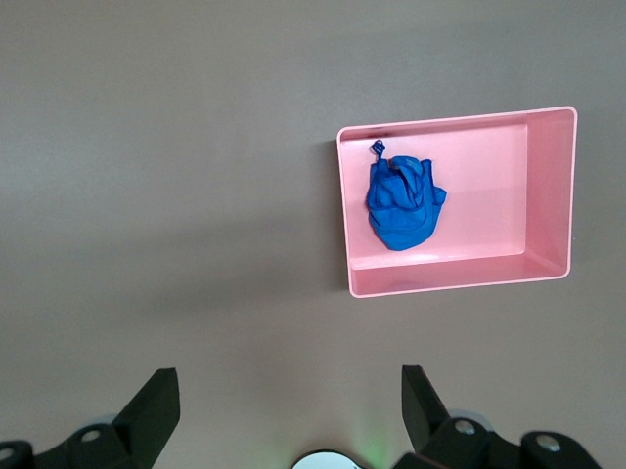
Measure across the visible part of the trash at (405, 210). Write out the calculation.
Real span: about 15.2 cm
Edge pixels: (402, 250), (410, 156)
Apparent span = sqrt((410 - 402)^2 + (250 - 156)^2) = 94 px
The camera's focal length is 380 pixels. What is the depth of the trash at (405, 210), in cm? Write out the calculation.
Distance from the camera = focal length * real span / apparent span = 380 * 15.2 / 94 = 61.4 cm
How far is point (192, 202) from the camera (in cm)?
62.0
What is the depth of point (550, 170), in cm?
55.7
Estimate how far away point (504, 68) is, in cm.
57.8
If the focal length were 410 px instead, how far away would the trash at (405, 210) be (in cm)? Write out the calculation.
Distance from the camera = focal length * real span / apparent span = 410 * 15.2 / 94 = 66.3 cm
